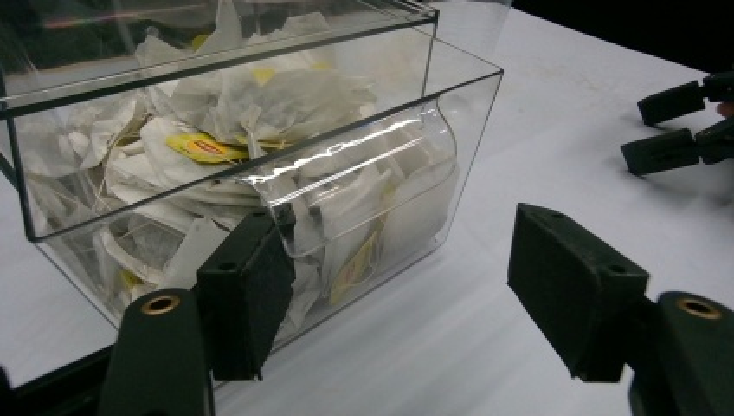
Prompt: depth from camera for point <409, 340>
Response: 0.172 m or so.

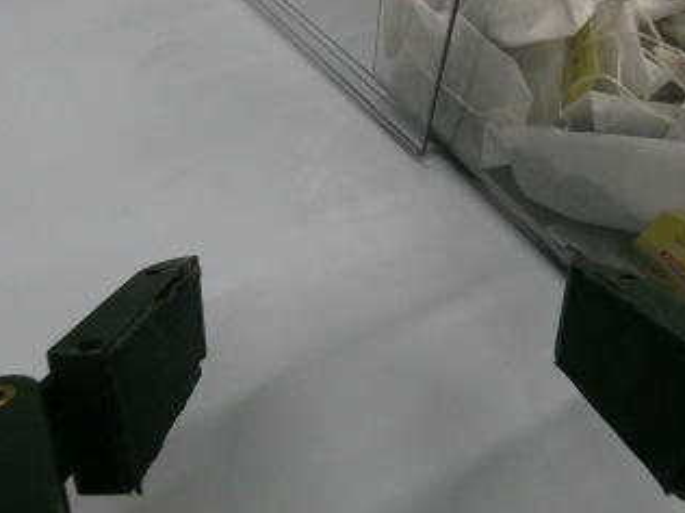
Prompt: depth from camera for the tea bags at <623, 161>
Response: 0.108 m or so.

